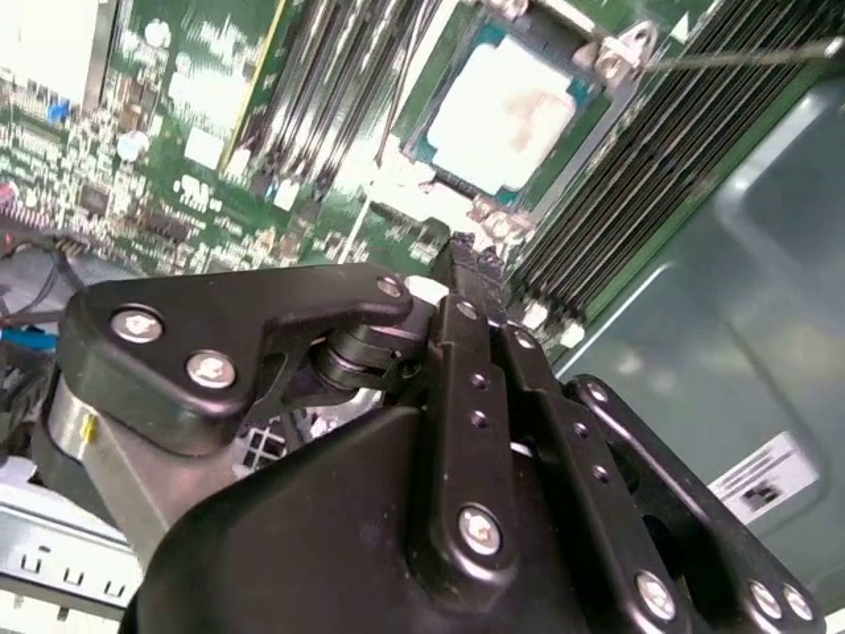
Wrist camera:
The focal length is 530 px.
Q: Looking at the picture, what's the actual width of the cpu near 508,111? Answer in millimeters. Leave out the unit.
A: 43
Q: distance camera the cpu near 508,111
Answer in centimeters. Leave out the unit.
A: 18.7
